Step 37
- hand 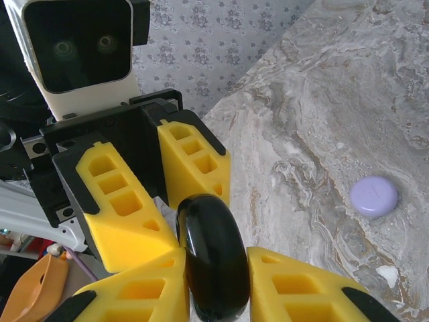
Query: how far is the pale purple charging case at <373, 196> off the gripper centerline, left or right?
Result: Right 0.181 metres.
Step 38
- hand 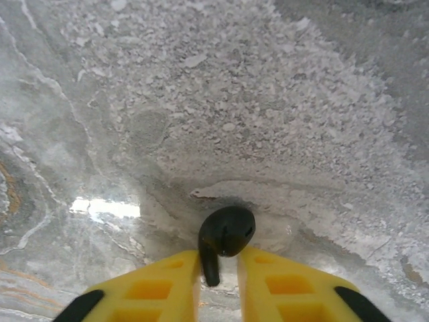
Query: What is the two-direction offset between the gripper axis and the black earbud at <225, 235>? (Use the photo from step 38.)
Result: Right 0.002 metres, up 0.018 metres.
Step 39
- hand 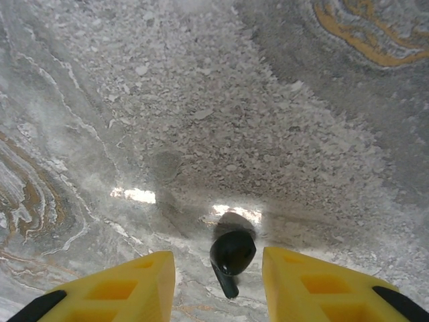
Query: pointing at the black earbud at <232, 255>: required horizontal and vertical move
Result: Right 0.005 metres, up 0.003 metres.
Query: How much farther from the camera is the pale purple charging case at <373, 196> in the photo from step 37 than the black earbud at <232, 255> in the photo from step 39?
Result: 0.207 metres.
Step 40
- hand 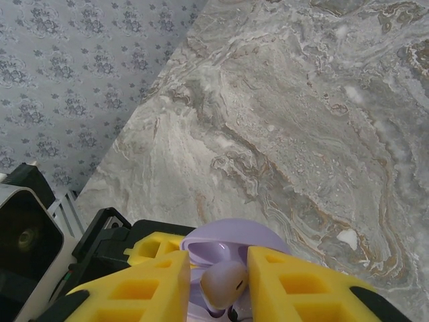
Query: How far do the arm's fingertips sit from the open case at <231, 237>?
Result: 0.015 metres.
